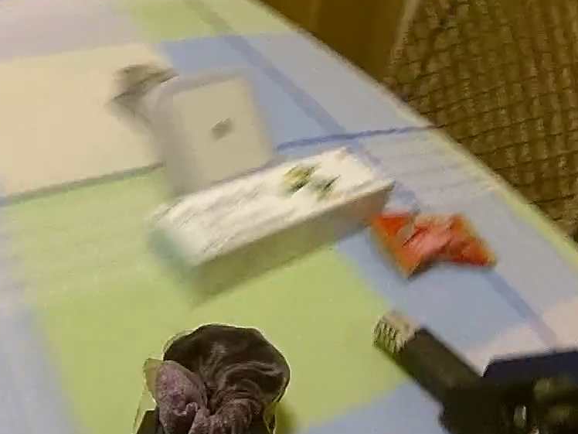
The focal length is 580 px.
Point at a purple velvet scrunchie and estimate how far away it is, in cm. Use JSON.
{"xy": [220, 377], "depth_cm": 15.3}
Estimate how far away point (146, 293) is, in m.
0.252
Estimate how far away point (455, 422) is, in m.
0.207
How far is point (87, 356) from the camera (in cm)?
22.5
